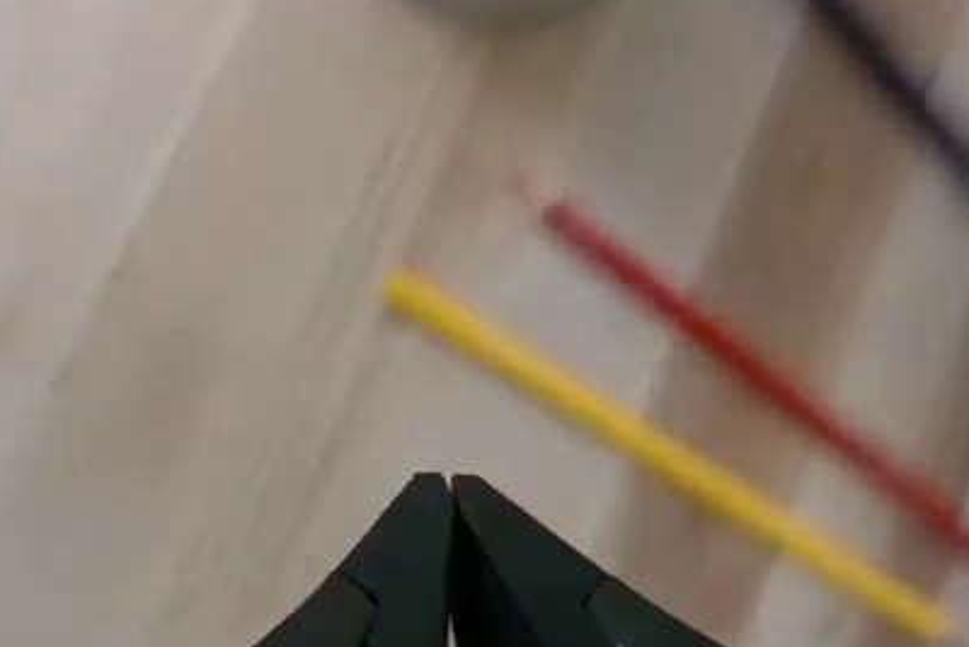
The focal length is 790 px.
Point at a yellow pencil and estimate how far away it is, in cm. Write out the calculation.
Location: (422, 301)
Endpoints: (391, 282), (948, 634)
Size in the image = sqrt((948 - 391)^2 + (634 - 282)^2) = 659 px
True size ≈ 16.4 cm
Depth = focal length * true size / size in the image = 790 * 16.4 / 659 = 19.7 cm
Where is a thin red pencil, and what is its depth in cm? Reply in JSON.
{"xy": [924, 500], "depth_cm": 19.9}
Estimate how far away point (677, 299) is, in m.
0.202
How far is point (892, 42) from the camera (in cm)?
21.8
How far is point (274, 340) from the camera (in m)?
0.193
